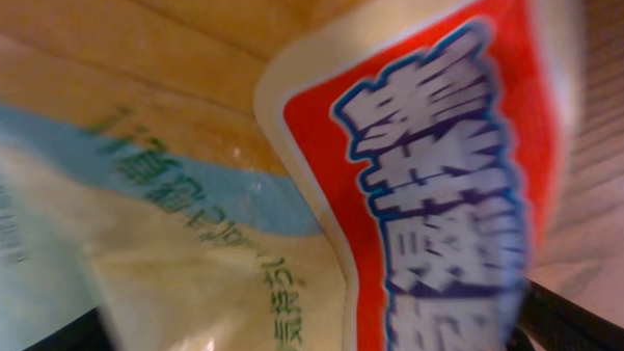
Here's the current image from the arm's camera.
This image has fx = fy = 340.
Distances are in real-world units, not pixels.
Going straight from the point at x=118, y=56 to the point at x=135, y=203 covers 1.7 in.
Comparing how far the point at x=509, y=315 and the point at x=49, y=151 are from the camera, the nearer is the point at x=509, y=315.
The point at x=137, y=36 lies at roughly 3.5 in from the camera.
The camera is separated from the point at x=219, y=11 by 3.7 in.
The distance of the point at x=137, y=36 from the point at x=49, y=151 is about 1.7 in.
